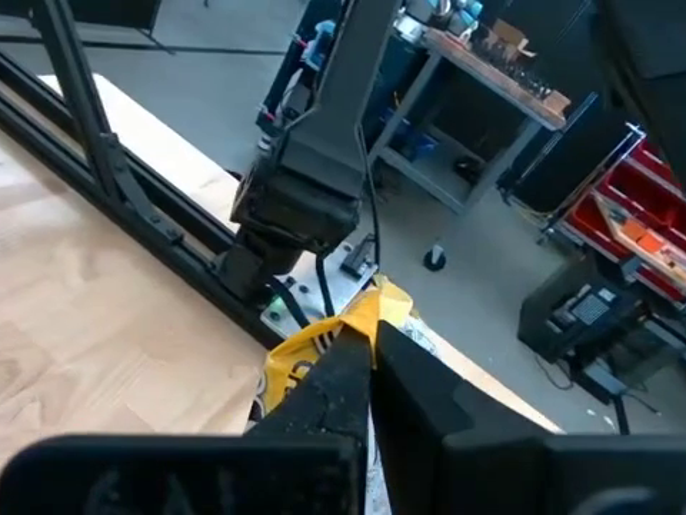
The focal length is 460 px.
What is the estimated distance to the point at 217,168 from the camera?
55.7 cm

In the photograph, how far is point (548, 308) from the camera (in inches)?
98.76

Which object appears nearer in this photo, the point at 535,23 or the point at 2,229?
the point at 2,229

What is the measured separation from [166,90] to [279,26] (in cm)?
254.9

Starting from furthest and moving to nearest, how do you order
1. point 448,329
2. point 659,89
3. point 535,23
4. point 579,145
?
point 579,145, point 535,23, point 448,329, point 659,89

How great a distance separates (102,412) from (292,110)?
248.5cm

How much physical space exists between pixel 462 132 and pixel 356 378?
3500mm

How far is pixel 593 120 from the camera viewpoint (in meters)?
3.70

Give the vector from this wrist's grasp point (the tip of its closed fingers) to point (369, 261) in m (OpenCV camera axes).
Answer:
(0.025, -0.015, 0.417)

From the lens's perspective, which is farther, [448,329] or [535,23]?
[535,23]

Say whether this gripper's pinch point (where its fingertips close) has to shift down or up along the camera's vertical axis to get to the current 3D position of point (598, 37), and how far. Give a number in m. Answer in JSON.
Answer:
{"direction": "up", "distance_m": 0.084}

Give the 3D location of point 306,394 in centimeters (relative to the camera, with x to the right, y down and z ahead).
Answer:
(-0.6, 2.0, 6.8)

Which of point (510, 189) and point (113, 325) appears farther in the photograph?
point (510, 189)

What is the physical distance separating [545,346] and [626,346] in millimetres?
387

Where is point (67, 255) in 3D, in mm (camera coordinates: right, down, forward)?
(-215, -2, 347)

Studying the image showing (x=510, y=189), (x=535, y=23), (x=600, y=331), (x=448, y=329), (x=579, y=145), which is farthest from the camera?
(x=510, y=189)

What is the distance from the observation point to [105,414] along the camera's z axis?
10.80 inches

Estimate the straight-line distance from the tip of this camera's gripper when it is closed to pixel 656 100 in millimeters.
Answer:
89

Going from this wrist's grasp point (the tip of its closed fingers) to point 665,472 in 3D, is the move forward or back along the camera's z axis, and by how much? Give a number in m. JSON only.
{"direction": "back", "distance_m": 0.074}

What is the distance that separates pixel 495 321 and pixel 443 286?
0.33m

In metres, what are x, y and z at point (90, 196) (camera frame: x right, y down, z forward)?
(-0.226, -0.054, 0.399)

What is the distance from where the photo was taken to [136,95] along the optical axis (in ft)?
7.57

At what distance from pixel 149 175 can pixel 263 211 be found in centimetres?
18.6

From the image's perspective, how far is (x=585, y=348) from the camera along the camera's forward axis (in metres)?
2.52

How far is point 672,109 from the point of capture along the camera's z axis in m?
0.11

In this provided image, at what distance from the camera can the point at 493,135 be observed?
326.9cm

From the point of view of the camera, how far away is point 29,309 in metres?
0.30
